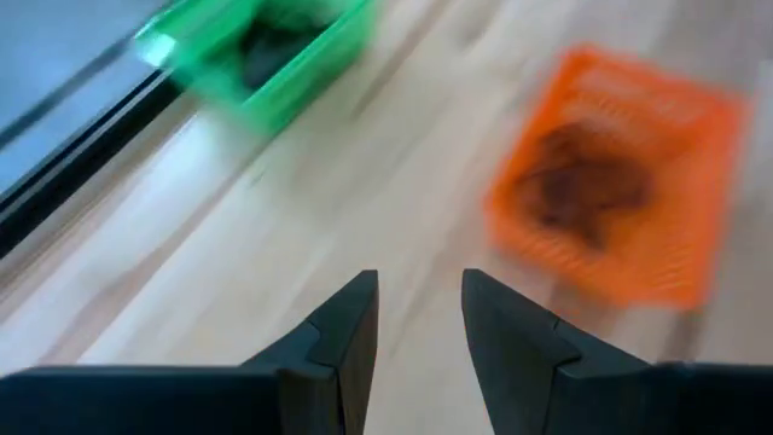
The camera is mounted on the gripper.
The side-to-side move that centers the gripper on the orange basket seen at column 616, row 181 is 15.1 cm to the right.
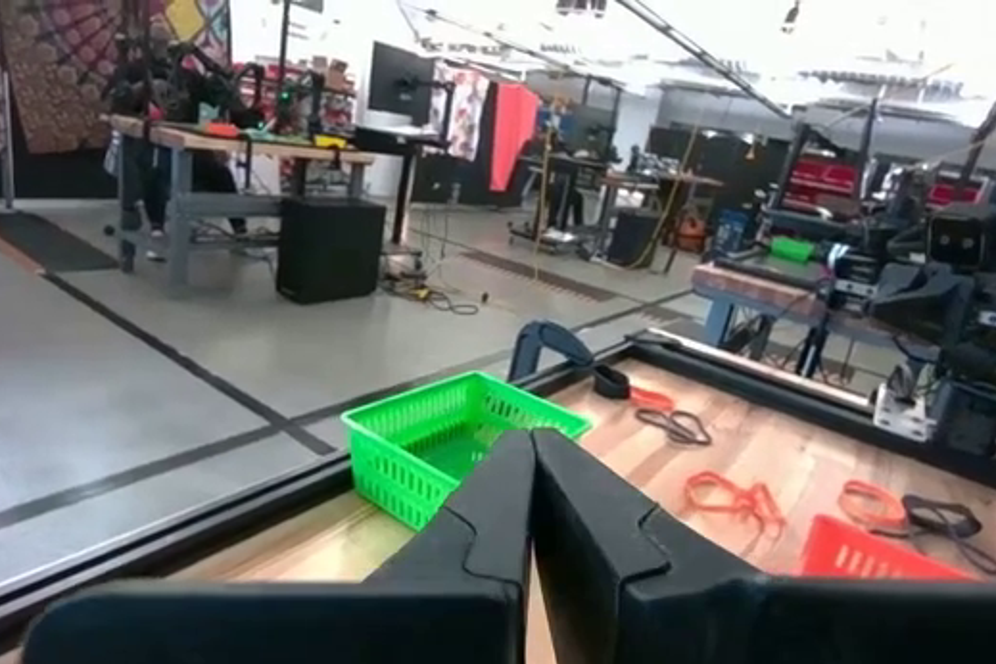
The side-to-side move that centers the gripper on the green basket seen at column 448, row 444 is 3.5 cm to the left.
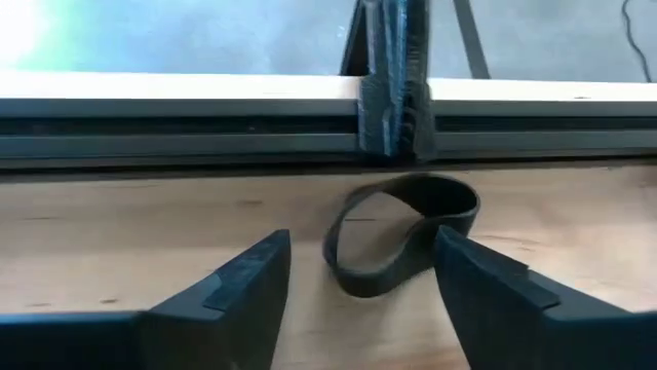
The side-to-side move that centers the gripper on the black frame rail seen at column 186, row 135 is 6.1 cm to the left.
